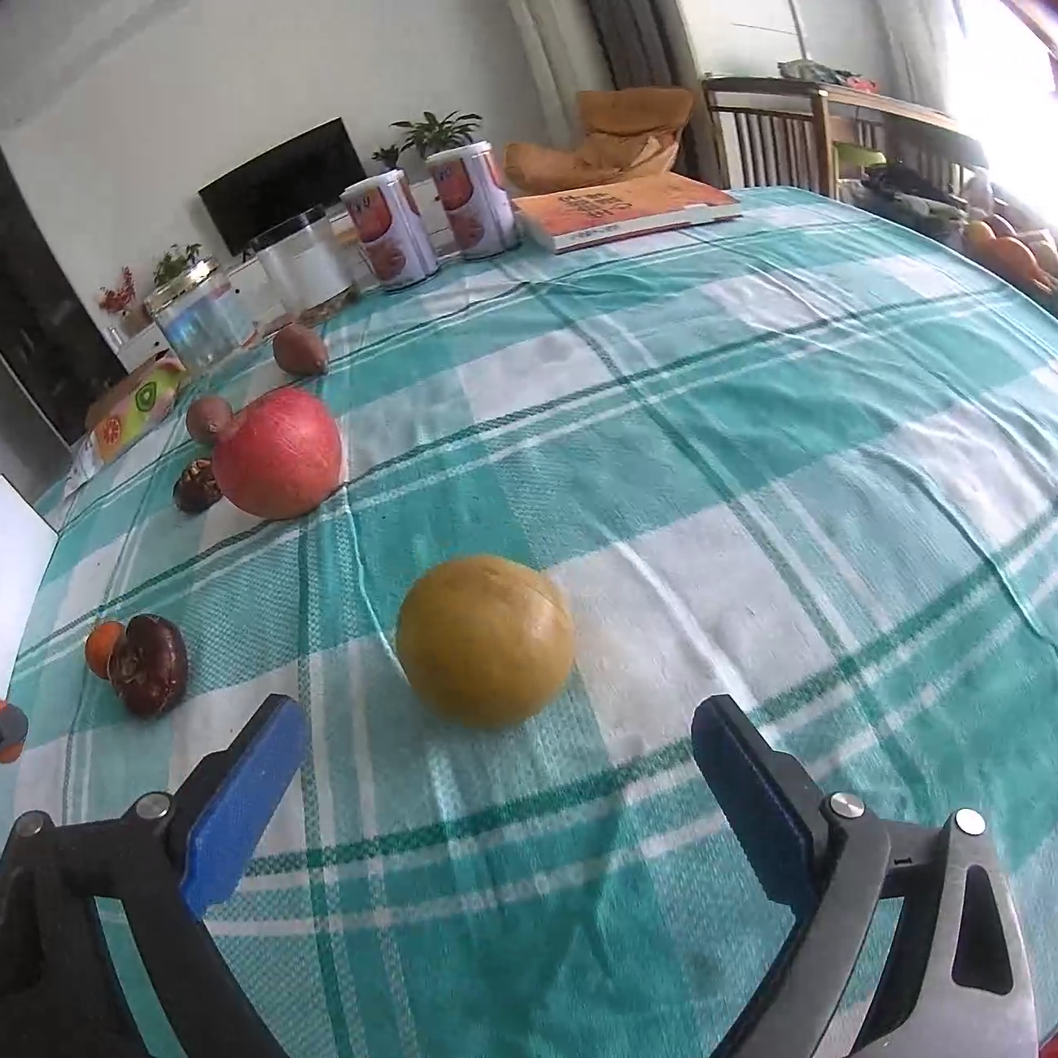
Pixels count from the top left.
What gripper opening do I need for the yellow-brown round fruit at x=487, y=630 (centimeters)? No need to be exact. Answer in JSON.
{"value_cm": 5}

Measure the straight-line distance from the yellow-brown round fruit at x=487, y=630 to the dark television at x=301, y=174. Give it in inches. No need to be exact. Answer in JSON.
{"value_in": 114}

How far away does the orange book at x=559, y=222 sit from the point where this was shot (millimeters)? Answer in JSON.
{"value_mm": 381}

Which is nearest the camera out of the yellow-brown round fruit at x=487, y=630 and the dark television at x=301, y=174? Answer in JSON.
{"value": "yellow-brown round fruit"}

